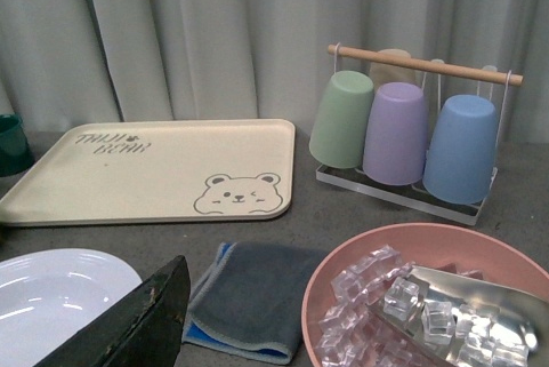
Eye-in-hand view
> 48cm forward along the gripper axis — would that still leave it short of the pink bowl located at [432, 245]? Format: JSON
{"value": false}
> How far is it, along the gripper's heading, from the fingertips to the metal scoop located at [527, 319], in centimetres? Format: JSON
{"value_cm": 14.7}
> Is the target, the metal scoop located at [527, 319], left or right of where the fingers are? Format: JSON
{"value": "right"}
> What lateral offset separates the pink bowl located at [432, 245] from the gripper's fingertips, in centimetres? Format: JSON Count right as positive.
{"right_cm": 8.4}
